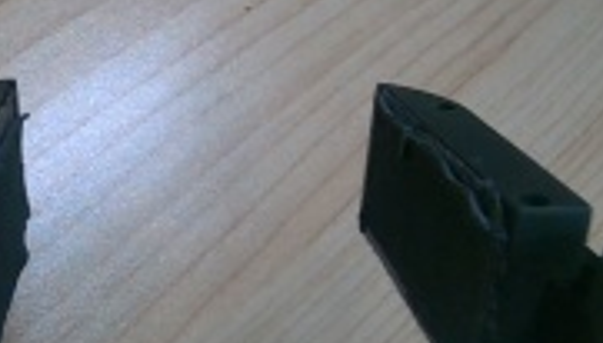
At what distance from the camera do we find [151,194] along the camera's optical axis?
0.134 metres

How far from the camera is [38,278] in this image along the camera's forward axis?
119mm

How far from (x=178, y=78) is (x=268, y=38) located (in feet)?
0.081

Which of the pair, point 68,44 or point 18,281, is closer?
point 18,281

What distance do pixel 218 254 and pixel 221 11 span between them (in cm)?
5.6

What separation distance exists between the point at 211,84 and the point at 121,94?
0.065 ft

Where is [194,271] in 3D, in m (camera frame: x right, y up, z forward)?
(-0.020, -0.018, 0.132)

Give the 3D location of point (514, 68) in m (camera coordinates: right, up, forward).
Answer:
(0.050, 0.025, 0.189)

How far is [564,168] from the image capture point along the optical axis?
7.14 inches

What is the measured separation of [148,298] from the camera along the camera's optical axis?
0.414 feet

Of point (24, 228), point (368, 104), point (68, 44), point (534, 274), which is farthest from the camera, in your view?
point (368, 104)

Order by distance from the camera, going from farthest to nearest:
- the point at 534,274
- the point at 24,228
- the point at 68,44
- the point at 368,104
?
1. the point at 368,104
2. the point at 68,44
3. the point at 24,228
4. the point at 534,274

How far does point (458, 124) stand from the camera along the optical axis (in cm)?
9.7

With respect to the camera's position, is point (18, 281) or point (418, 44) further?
point (418, 44)

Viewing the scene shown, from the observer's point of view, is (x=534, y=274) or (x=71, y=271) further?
(x=71, y=271)

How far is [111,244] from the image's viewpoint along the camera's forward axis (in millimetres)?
127

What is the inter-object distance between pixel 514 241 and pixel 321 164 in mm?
76

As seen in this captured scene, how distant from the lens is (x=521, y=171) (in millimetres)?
86

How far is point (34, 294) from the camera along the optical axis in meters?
0.118

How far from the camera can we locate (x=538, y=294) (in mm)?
83

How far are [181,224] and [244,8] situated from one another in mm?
55

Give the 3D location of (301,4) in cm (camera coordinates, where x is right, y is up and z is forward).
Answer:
(-0.1, 3.8, 16.9)
